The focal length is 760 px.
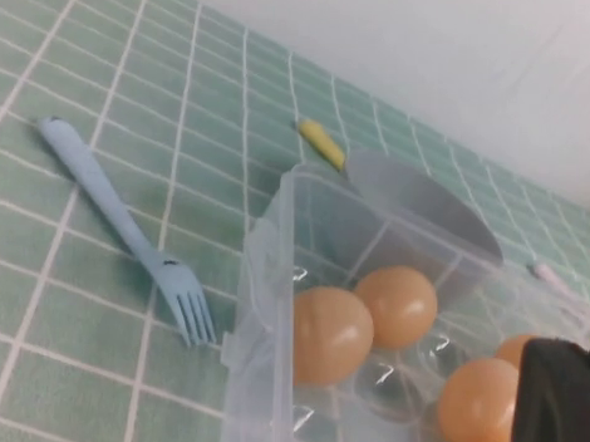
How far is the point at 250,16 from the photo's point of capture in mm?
752

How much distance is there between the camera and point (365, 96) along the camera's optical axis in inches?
31.47

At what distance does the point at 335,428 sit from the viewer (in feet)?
1.116

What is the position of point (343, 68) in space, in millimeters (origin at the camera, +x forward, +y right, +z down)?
(785, 50, -156)

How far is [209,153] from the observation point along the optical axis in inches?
19.81

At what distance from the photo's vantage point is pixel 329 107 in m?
0.708

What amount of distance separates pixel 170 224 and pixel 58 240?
2.81 inches

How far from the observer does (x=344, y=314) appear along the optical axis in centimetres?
34.6

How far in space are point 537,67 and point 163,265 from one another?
22.27 inches

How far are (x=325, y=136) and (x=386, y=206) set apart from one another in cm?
20.9

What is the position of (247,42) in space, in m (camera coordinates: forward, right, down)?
(0.731, -0.045, -0.171)

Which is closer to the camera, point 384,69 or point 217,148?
point 217,148

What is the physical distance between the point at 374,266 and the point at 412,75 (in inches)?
15.84

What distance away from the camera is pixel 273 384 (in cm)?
25.8

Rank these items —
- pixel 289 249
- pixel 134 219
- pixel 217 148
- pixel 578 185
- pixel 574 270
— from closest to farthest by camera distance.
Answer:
pixel 289 249 < pixel 134 219 < pixel 217 148 < pixel 574 270 < pixel 578 185

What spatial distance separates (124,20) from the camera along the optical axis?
61.5cm

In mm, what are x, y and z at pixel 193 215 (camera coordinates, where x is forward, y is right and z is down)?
(431, -57, -3)

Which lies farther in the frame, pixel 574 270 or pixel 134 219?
pixel 574 270

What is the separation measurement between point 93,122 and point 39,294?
165 millimetres

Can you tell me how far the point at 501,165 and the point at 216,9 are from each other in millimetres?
353

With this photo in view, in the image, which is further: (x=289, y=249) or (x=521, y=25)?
(x=521, y=25)

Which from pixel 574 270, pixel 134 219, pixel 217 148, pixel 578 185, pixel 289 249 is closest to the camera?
pixel 289 249

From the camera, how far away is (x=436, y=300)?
413 millimetres
